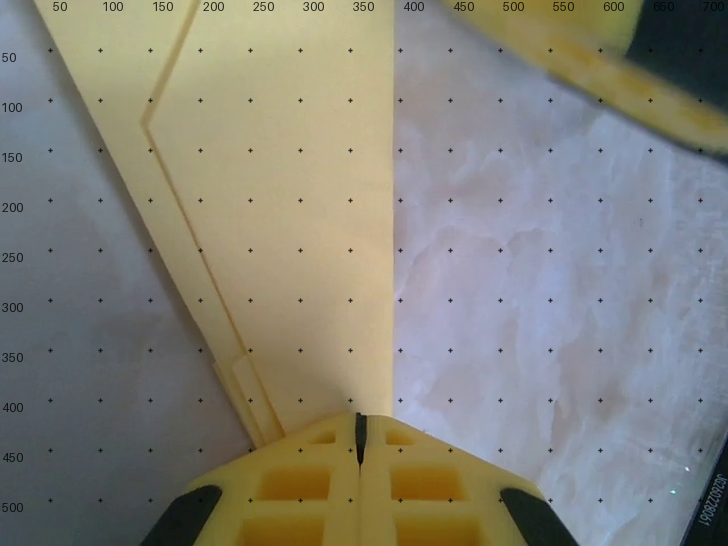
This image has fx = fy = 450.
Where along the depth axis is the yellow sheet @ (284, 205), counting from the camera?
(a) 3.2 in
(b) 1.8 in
a

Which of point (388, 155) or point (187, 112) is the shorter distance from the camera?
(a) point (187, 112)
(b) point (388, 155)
a

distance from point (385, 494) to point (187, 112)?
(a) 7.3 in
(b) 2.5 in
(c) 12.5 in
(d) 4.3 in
b

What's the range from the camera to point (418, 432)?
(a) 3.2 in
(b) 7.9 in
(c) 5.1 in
a

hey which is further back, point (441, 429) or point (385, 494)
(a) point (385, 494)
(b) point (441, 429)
b

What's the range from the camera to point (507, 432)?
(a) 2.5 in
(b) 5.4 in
b

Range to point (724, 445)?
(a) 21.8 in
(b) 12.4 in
b

